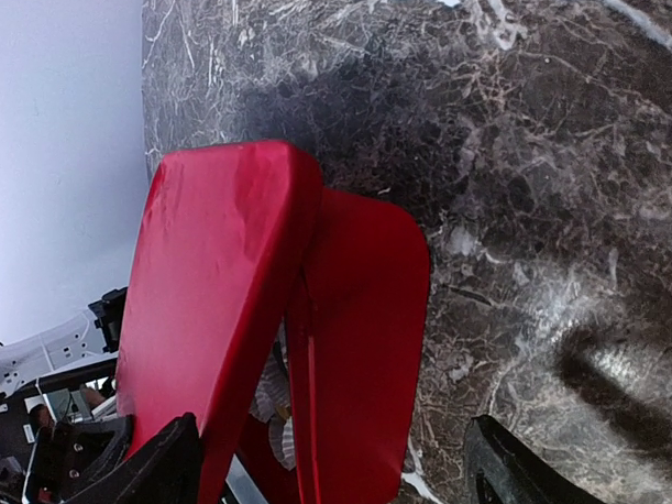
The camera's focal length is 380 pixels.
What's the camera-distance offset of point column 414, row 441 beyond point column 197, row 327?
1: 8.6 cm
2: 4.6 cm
2: 4.6 cm

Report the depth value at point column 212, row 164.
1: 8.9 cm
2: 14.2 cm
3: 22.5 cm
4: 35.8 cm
2: 14.2 cm

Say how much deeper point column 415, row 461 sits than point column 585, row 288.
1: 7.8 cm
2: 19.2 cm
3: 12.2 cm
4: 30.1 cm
1: 7.8 cm

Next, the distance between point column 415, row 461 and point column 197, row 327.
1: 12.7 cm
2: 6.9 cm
1: 12.7 cm

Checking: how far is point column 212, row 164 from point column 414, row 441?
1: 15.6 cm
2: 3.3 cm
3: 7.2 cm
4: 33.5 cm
1: 15.6 cm

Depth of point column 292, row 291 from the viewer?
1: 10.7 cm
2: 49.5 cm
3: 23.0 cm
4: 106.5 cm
1: 10.7 cm

